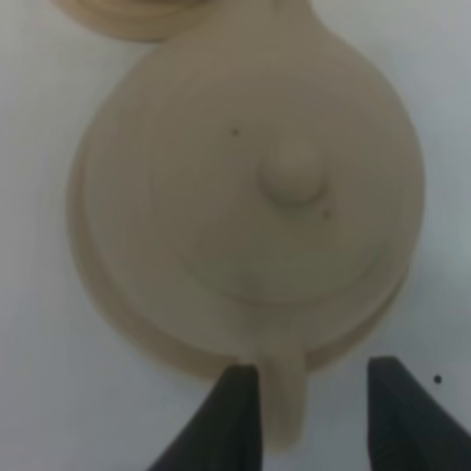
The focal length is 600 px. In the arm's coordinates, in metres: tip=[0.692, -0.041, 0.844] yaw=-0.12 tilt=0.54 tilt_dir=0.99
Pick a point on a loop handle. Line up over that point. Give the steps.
Loop handle: pixel (284, 392)
Spot straight below the gripper: (224, 347)
Gap right in the picture: about 0.021 m
Gap up in the picture: about -0.016 m
Picture right, in the arm's axes = (cos(yaw), sin(yaw)) = (cos(-0.12), sin(-0.12)) = (0.993, -0.120)
Picture up, in the arm's axes = (-sin(yaw), cos(yaw)) = (0.120, 0.993)
Move = gap right * picture right + gap up * picture up = 0.021 * (0.993, -0.120) + (-0.016) * (0.120, 0.993) = (0.019, -0.018) m
New position = tip + move = (0.692, -0.041) + (0.019, -0.018) = (0.711, -0.059) m
Distance to move = sqrt(0.019^2 + (-0.018)^2) = 0.026 m
Lined up already (within 0.02 m)? 0.026 >= 0.02, so no
